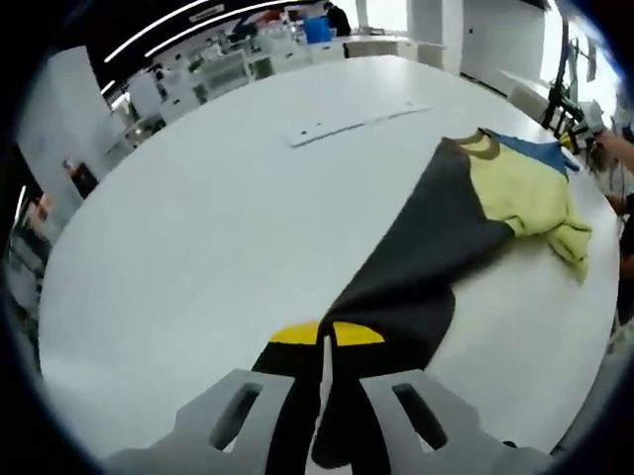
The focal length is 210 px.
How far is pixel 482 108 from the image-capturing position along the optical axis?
343 millimetres

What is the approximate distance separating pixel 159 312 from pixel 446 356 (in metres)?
0.279

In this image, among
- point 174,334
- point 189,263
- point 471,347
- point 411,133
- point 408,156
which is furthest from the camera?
point 411,133

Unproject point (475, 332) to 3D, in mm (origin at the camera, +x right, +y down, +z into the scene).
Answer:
(123, 81, 127)

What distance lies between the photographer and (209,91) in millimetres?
1375

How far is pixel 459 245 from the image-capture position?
0.163 meters

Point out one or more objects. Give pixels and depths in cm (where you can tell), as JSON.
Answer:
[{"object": "blue sleeve", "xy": [530, 150]}, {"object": "round white table", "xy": [198, 228], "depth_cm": 22.4}, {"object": "long white strip", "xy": [357, 117], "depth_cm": 31.9}, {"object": "black sleeve", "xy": [416, 257], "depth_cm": 16.6}]

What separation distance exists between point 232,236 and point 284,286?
8.6cm

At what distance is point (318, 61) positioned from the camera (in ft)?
5.321

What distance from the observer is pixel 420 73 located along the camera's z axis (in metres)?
0.500

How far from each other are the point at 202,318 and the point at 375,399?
0.176 meters

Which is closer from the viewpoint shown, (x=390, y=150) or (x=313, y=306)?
(x=313, y=306)

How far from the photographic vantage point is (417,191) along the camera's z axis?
21.1cm

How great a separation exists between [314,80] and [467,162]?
0.489m

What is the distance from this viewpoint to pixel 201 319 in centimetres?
16.1

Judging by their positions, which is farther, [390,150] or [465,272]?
[390,150]

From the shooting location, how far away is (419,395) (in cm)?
4.7

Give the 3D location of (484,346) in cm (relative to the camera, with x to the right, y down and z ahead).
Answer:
(13.1, 9.4, 11.7)
